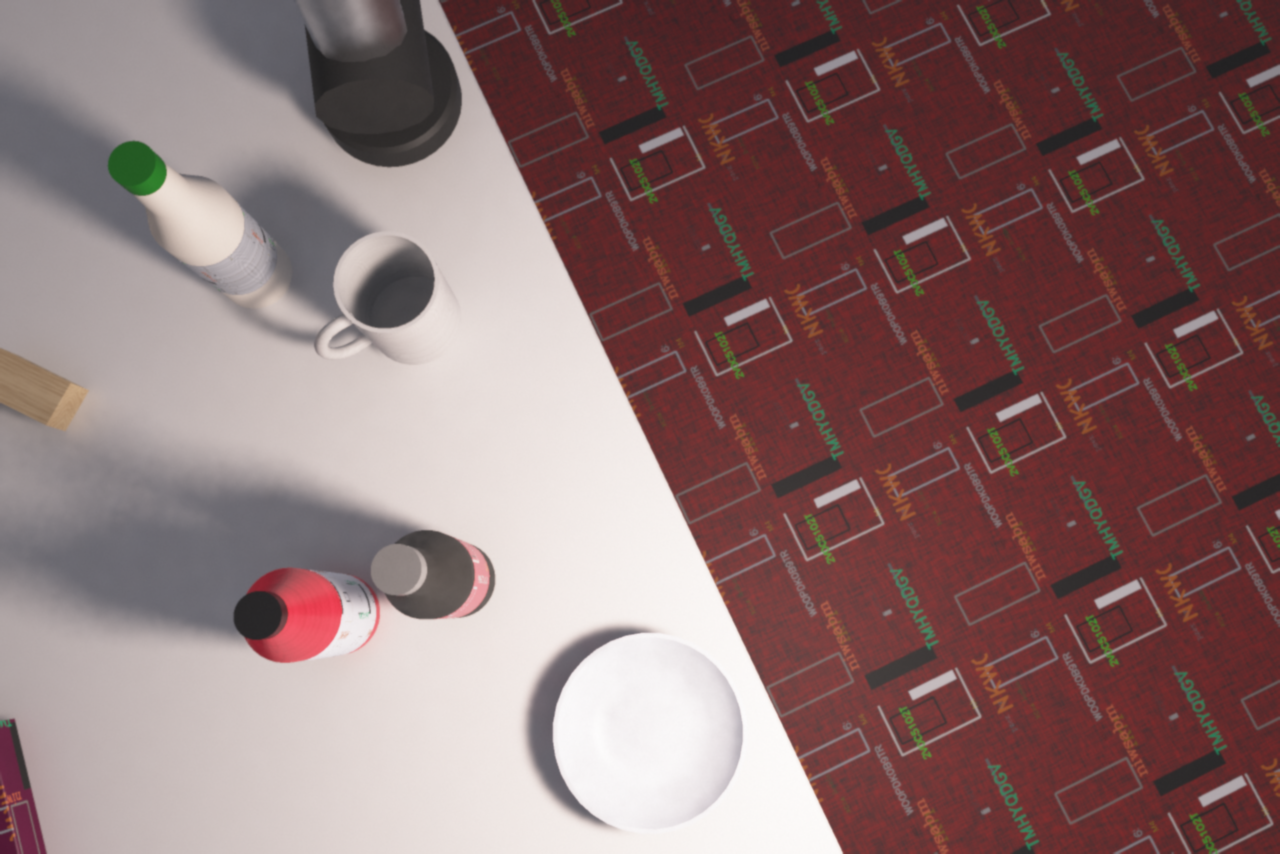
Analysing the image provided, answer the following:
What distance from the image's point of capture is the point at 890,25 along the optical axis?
161.9 cm

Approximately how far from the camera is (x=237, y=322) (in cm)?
91.5

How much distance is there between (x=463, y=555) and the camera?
0.744 m

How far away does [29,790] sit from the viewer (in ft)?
2.789

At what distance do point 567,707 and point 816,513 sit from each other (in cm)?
73.0

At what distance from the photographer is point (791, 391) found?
1530mm

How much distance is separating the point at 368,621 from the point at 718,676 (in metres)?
0.269

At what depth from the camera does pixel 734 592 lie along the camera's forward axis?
4.872ft

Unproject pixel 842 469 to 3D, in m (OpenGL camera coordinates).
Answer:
(0.276, -0.058, -1.513)

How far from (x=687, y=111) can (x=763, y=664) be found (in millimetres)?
785

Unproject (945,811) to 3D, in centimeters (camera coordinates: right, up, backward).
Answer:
(39.7, -50.0, -144.0)

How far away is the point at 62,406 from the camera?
0.880 meters

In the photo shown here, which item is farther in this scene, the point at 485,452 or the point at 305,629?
the point at 485,452

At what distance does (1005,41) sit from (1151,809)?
1.082 m

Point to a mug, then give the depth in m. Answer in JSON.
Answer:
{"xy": [392, 298], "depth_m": 0.915}

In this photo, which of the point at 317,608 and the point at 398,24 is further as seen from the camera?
the point at 398,24

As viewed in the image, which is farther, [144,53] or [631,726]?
[144,53]

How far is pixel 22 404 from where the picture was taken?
34.35 inches
